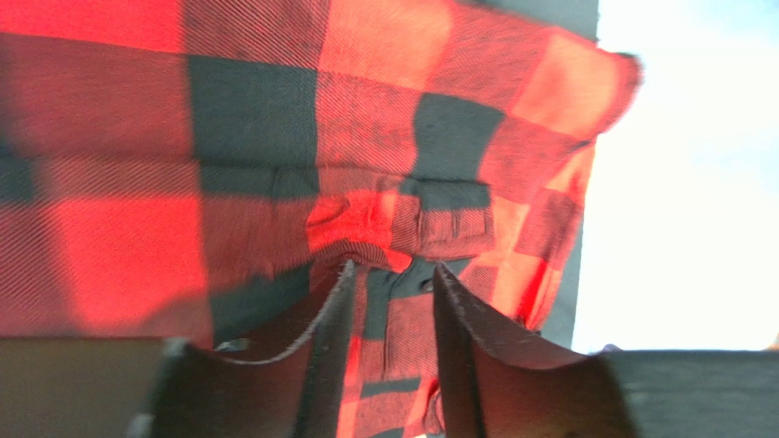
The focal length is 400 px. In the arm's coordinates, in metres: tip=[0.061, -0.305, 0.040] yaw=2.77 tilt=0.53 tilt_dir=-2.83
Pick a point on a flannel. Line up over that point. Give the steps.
Flannel: pixel (250, 140)
Where the gripper would land: (382, 257)
Gap right in the image ≈ -0.040 m
Gap up in the image ≈ 0.050 m
Image right, in the arm's axes = (cos(yaw), sin(yaw)) = (cos(2.77), sin(2.77)) = (-0.932, 0.363)
Image up, in the arm's axes = (-sin(yaw), cos(yaw)) = (-0.363, -0.932)
Move = gap right * image right + gap up * image up = -0.040 * (-0.932, 0.363) + 0.050 * (-0.363, -0.932) = (0.019, -0.061) m
Goal = tip + move = (0.061, -0.305) + (0.019, -0.061) = (0.080, -0.366) m
Distance to move = sqrt(0.019^2 + (-0.061)^2) = 0.064 m
Lined up to begin with (within 0.02 m)? 0.064 >= 0.02, so no
